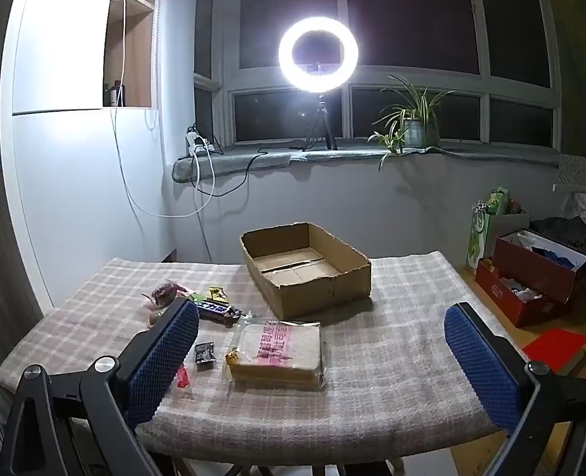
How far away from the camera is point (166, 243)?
3.360 feet

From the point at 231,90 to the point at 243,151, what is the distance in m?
0.625

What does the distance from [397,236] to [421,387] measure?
0.767 meters

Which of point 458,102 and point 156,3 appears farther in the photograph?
point 458,102

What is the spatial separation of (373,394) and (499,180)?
0.967 m

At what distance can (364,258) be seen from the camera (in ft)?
1.614

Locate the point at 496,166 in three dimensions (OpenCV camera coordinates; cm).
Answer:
(73.0, -25.0, 87.1)

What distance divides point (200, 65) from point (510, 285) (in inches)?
68.32

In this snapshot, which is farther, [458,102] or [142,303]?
[458,102]

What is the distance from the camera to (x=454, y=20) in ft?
4.196

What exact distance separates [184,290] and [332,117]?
141.3 centimetres

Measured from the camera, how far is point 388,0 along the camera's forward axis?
1293mm

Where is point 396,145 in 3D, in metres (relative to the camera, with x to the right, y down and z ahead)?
(0.304, -0.273, 0.820)

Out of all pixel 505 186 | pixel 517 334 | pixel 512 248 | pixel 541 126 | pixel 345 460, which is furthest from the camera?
pixel 541 126

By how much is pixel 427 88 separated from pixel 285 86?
0.831 m

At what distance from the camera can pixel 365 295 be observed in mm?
490

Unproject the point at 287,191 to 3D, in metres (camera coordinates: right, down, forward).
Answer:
(-0.018, -0.153, 0.983)

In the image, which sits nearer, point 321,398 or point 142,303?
point 321,398

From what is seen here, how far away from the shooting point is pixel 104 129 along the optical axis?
645mm

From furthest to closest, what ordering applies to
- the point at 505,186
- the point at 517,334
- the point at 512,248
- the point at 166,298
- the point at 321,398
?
the point at 505,186
the point at 512,248
the point at 517,334
the point at 166,298
the point at 321,398

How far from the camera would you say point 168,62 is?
2.969ft

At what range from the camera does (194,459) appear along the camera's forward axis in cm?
24.8

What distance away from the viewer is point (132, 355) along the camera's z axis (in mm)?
75
